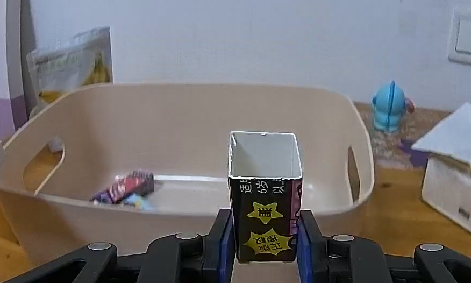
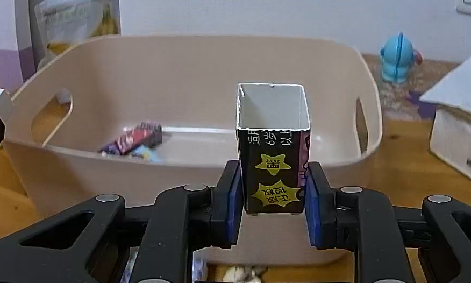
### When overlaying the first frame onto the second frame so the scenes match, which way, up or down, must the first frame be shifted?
up

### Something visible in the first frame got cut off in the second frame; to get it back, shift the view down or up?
up

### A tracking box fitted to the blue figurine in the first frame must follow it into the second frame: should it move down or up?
up

